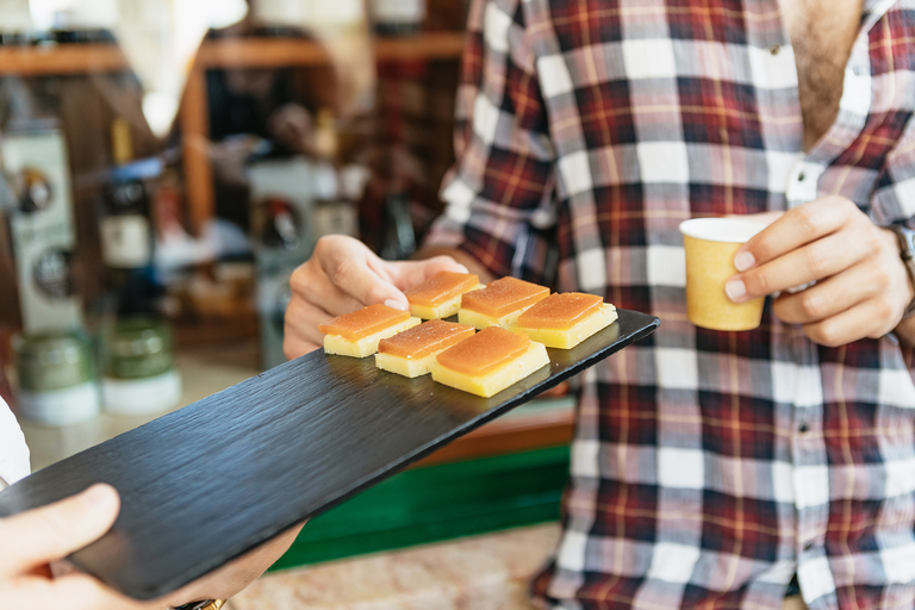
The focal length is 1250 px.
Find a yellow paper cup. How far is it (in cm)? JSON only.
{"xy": [717, 272], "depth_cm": 68.5}
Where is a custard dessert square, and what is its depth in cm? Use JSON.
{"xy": [489, 361], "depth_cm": 63.5}
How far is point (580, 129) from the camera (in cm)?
82.0
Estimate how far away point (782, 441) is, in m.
0.78
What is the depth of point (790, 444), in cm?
77.9
